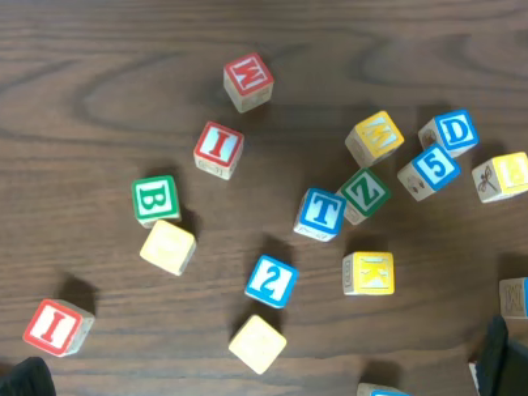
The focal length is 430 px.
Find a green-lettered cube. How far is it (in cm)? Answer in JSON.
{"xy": [153, 190], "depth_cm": 31.0}
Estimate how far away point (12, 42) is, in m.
0.355
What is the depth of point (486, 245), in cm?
35.5
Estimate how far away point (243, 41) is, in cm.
37.3
